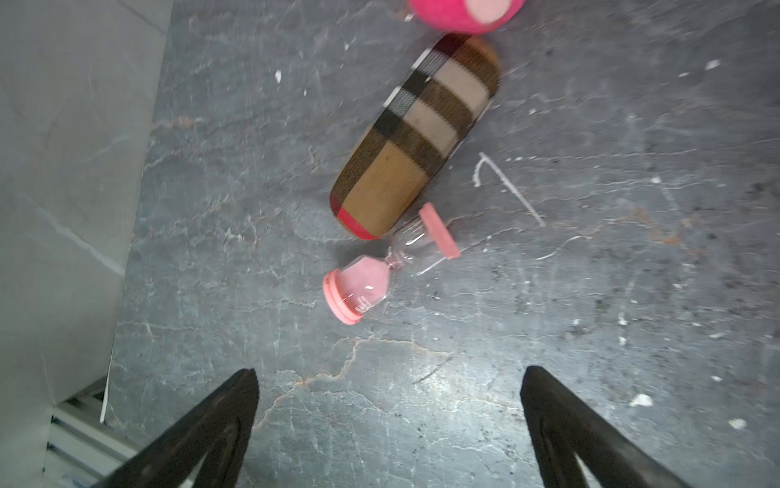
Width-wise, the brown-and-tan plaid oblong case comes in at 5.8 centimetres.
